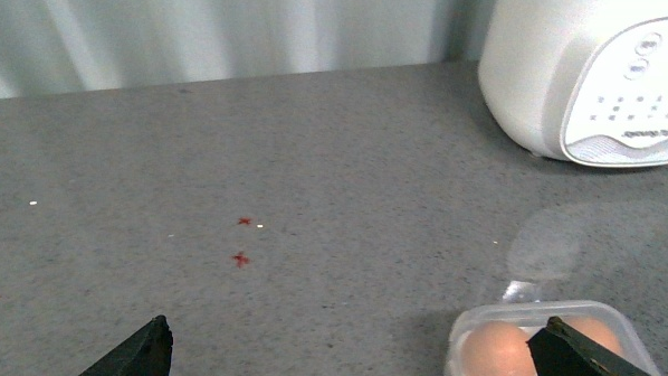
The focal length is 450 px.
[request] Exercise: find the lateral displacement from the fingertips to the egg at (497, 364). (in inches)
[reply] 3.7 inches to the right
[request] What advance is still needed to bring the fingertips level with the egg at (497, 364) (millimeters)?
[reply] 96 millimeters
